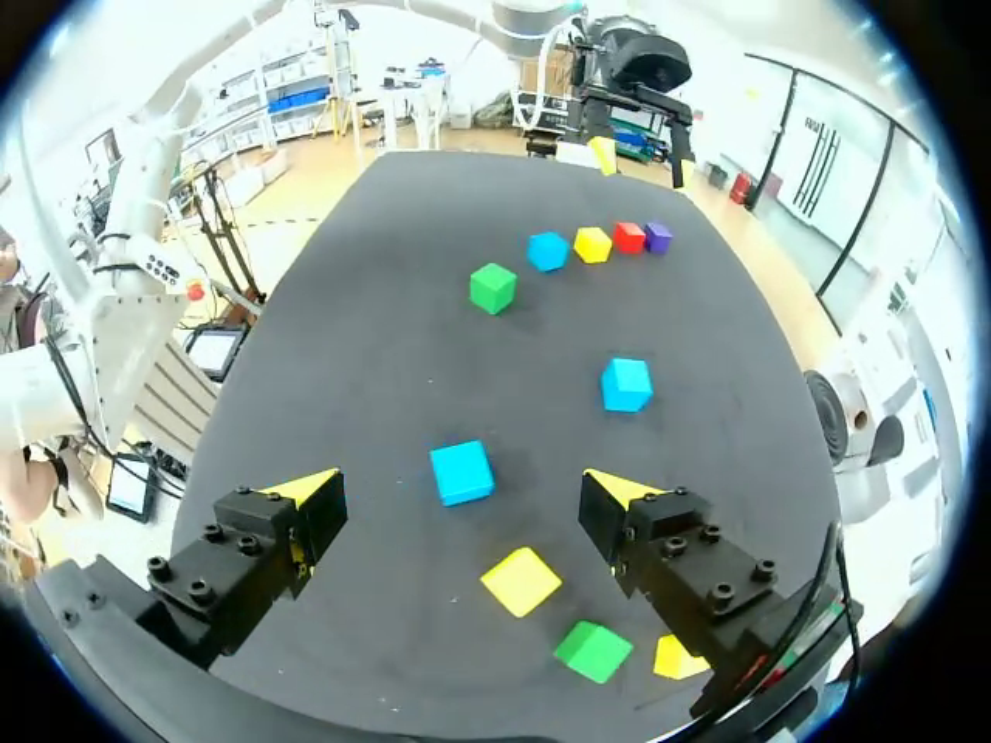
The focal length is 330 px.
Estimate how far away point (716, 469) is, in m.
0.21
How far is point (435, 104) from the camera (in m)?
2.65
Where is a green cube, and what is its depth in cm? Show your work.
Position in the image: (493, 285)
Opposite edges: (481, 307), (501, 268)
Apparent span = √((501 - 481)² + (307 - 268)²) = 44 px
Physical span ≈ 3.9 cm
Distance from the camera = focal length × physical span / apparent span = 330 × 3.9 / 44 = 29.2 cm
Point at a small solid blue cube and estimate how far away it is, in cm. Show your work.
Position in the image: (462, 472)
Opposite edges: (437, 479), (488, 466)
Apparent span = √((488 - 437)² + (479 - 466)²) = 53 px
Physical span ≈ 3.0 cm
Distance from the camera = focal length × physical span / apparent span = 330 × 3.0 / 53 = 18.7 cm
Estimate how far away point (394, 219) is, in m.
0.39
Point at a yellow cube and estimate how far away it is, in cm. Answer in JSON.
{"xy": [521, 581], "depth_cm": 14.3}
